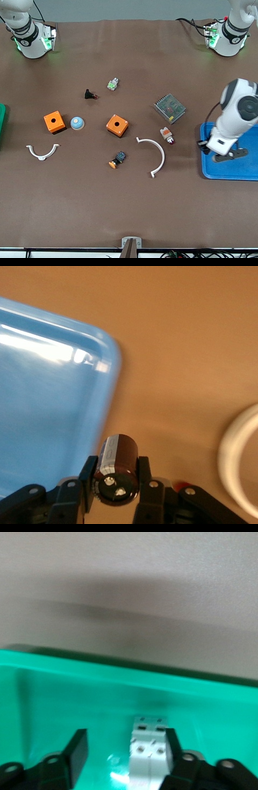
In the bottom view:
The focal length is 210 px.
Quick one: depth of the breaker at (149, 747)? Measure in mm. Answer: 187 mm
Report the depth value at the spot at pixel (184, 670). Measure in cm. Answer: 20.2 cm
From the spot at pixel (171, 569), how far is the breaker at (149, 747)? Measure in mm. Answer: 156 mm
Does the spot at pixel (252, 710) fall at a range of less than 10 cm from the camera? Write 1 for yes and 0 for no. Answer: 0
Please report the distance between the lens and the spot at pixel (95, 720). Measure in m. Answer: 0.232 m
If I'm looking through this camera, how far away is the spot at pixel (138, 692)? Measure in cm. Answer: 21.4 cm
